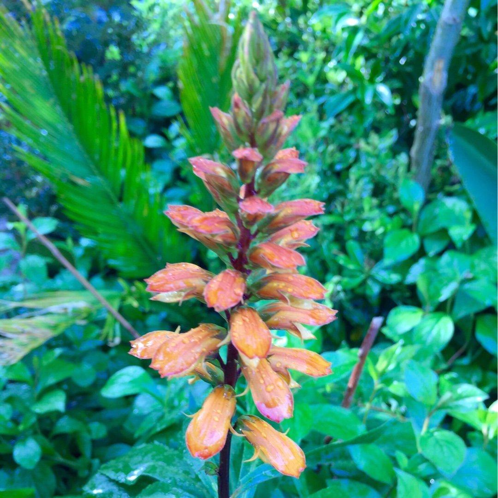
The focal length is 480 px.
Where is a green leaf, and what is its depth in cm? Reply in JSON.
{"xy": [127, 382], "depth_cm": 31.3}
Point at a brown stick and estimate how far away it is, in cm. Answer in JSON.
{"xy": [72, 269], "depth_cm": 40.8}
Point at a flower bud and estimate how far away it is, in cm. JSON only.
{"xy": [211, 423], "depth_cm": 18.0}
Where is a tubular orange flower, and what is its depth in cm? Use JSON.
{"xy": [297, 317], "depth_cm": 19.0}
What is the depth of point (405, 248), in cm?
46.5
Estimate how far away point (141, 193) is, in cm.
47.4
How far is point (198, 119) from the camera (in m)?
0.492
